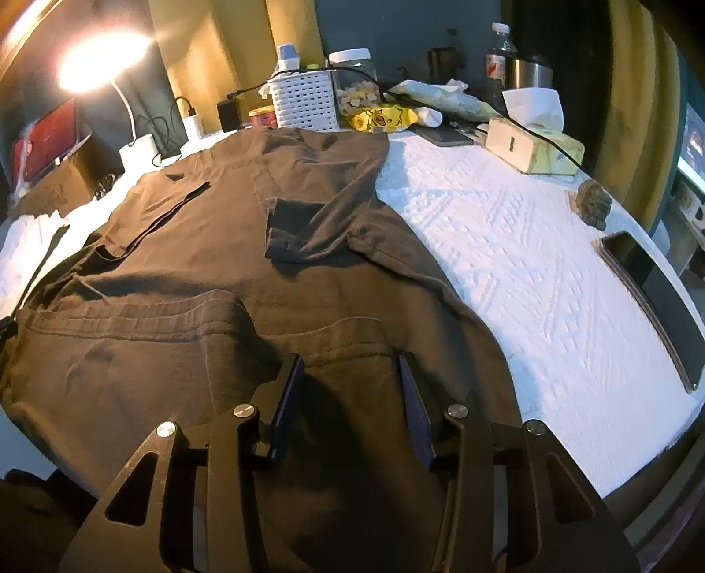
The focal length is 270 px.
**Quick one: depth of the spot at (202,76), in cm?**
35.0

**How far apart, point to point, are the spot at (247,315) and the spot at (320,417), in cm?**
6.4

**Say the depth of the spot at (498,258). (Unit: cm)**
16.7

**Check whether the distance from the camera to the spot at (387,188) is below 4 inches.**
no

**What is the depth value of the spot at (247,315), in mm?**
135

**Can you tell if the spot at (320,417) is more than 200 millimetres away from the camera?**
no

